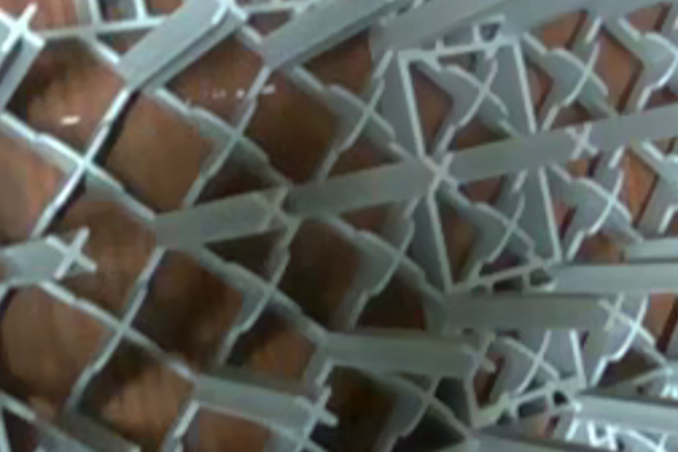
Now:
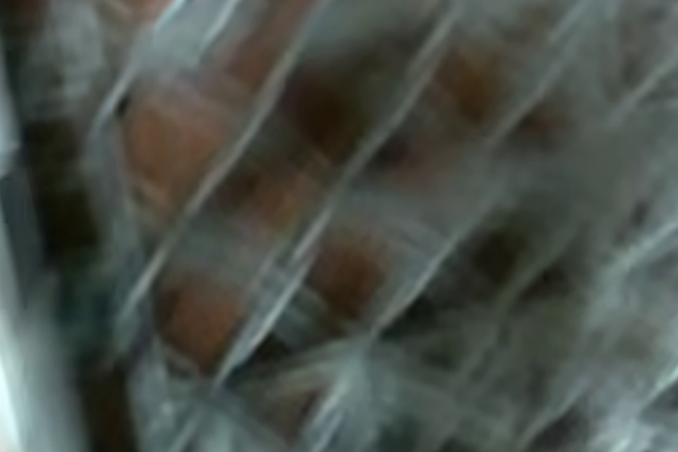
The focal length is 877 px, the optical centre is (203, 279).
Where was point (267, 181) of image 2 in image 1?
[138, 374]
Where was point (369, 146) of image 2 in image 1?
[233, 334]
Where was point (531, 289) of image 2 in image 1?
out of view
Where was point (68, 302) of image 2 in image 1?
out of view
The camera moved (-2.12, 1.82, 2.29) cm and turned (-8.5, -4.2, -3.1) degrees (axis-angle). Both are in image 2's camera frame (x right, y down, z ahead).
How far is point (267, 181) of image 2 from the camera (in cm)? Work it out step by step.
Match in image 1: (138, 374)
Lens distortion: small
With the camera's turn undone = (138, 374) rotated by (8.5, 4.2, 3.1) degrees = (201, 242)
Disparity in x = 201 - 267 = -66 px
Pixels from centre = 201 - 203 = -2 px
Depth = (focal length * move right - pixels from centre * move ahead) / disparity = (877 * (-2.12) - (-2) * 2.29) / (-66) = (-1859.24 - (-4.58)) / (-66) = -1854.66 / (-66) = 28.1 cm
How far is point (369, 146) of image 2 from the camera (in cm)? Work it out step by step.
Match in image 1: (233, 334)
Lens distortion: small
With the camera's turn undone = (233, 334) rotated by (8.5, 4.2, 3.1) degrees = (298, 207)
Disparity in x = 298 - 369 = -71 px
Pixels from centre = 298 - 203 = 95 px
Depth = (focal length * move right - pixels from centre * move ahead) / disparity = (877 * (-2.12) - 95 * 2.29) / (-71) = (-1859.24 - 217.55) / (-71) = -2076.79 / (-71) = 29.3 cm
